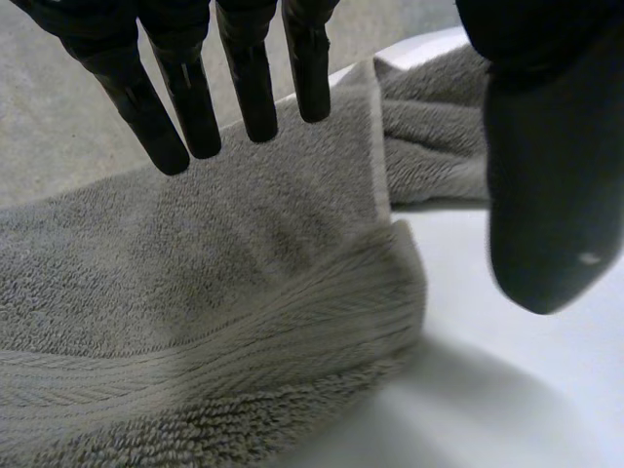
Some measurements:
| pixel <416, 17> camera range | 89.9 cm. |
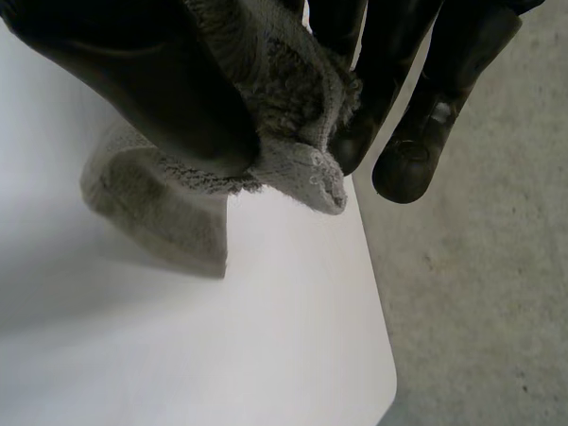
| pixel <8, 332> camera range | 23.3 cm. |
